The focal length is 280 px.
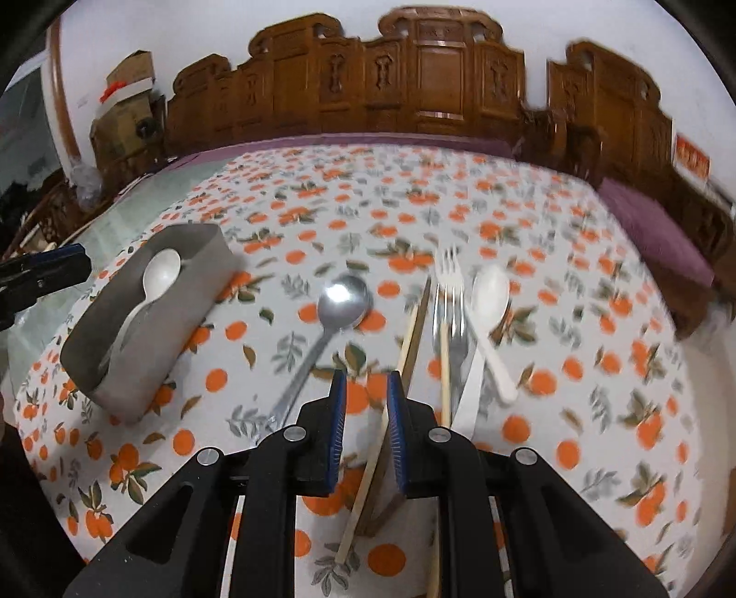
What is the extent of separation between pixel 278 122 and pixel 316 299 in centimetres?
133.0

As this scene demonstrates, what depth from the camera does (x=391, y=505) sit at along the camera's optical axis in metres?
0.132

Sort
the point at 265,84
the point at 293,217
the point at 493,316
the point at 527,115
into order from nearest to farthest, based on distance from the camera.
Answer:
the point at 493,316, the point at 293,217, the point at 527,115, the point at 265,84

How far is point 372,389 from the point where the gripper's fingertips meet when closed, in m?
0.056

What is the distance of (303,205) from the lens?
0.364 metres

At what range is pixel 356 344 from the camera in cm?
20.9

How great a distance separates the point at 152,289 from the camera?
25.2 cm

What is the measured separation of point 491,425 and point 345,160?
1.641 feet

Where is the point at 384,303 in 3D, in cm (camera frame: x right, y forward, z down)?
(1.5, 23.4, -0.6)

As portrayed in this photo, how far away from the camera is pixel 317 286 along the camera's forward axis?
9.93 inches

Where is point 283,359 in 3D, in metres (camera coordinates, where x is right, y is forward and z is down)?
(-0.062, 0.203, 0.037)

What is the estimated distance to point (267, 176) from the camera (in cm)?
46.8

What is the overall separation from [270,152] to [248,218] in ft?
1.155

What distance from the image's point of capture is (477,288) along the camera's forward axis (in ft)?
0.731

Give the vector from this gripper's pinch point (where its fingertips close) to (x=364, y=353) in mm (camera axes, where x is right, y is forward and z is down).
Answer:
(-3, 74, -6)

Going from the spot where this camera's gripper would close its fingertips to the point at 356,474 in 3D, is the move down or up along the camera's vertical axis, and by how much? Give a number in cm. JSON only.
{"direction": "down", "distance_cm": 5.9}

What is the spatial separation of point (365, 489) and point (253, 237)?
0.300 m

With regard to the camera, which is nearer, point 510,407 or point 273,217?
point 510,407

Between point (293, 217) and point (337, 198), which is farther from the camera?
point (337, 198)

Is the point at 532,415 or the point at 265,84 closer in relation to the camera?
the point at 532,415

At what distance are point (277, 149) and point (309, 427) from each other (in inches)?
27.94

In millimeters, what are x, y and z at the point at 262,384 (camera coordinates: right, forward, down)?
(-75, 190, 53)

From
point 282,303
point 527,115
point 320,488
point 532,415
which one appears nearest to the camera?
point 320,488

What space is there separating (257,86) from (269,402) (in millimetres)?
1563

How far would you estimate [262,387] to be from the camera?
18.8cm

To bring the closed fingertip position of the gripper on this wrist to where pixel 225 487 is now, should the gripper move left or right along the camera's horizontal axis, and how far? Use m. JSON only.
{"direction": "left", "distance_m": 0.038}

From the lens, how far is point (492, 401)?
169 millimetres
